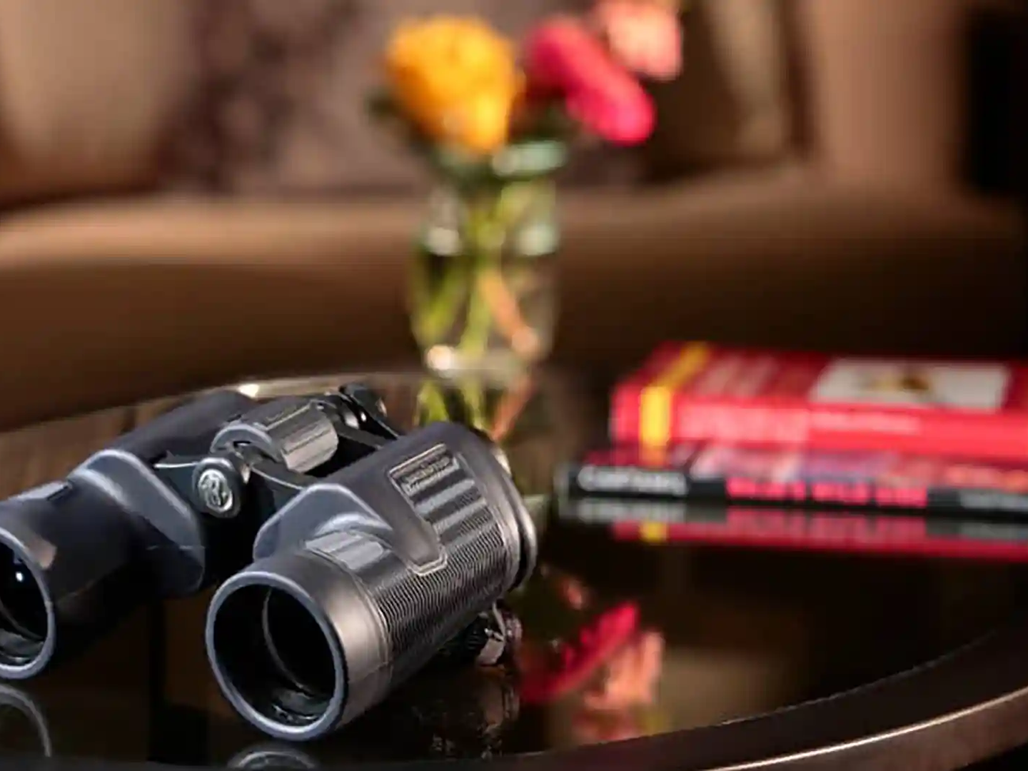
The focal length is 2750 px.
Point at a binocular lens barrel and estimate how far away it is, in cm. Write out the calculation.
Location: (369, 583)
Edge pixels: (232, 701), (500, 465)
Apparent span = sqrt((500 - 232)^2 + (701 - 465)^2) = 357 px
True span: about 11.2 cm
Distance from the camera = focal length * true span / apparent span = 2750 * 11.2 / 357 = 86.3 cm
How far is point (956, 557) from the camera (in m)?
1.030
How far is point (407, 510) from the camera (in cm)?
86.5
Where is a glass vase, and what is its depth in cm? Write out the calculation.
Location: (488, 263)
Edge pixels: (463, 372), (512, 147)
Apparent span = sqrt((512 - 463)^2 + (372 - 147)^2) = 230 px
True span: about 11.0 cm
Distance from the camera = focal length * true span / apparent span = 2750 * 11.0 / 230 = 131.5 cm
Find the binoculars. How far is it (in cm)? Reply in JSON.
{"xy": [269, 541], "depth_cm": 87.7}
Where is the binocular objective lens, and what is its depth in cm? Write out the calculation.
Location: (274, 654)
Edge pixels: (232, 593), (317, 718)
Apparent span = sqrt((317 - 232)^2 + (718 - 593)^2) = 151 px
True span: about 4.7 cm
Distance from the camera = focal length * true span / apparent span = 2750 * 4.7 / 151 = 85.6 cm
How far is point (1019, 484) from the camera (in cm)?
107.3
